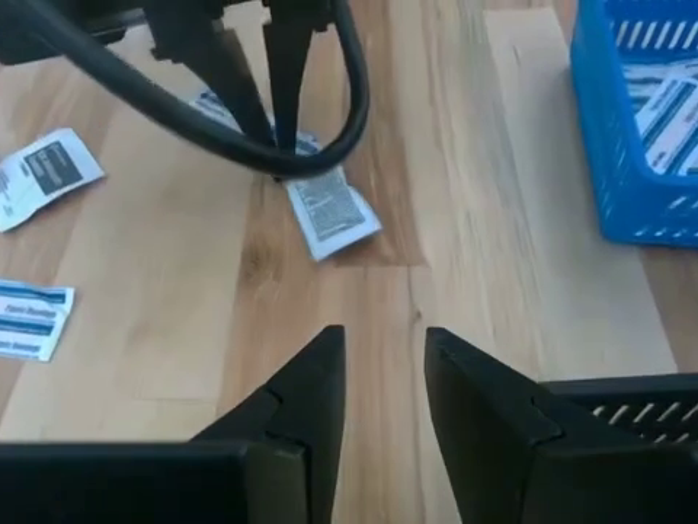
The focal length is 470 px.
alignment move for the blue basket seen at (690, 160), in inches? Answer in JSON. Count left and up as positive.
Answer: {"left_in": -5.9, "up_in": 0.9}
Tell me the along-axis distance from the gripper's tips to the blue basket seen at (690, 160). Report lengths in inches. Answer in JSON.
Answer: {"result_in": 4.9}
